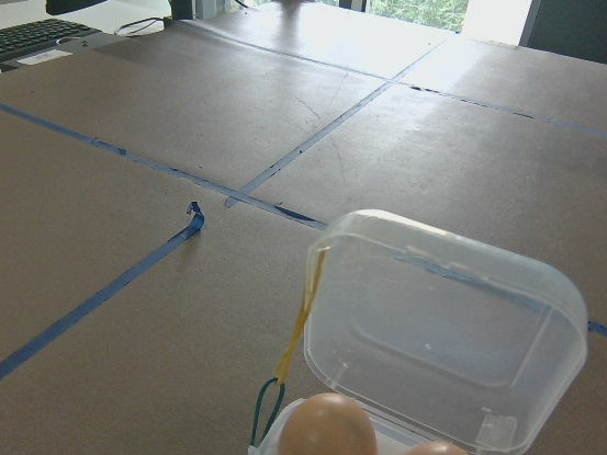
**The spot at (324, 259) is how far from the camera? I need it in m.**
About 0.21 m

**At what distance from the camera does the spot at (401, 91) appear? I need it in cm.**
About 74 cm

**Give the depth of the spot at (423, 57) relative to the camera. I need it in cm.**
About 90 cm

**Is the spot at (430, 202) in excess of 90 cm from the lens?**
No

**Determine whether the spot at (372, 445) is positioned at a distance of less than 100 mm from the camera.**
No

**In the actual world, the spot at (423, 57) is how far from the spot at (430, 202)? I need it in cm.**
About 50 cm

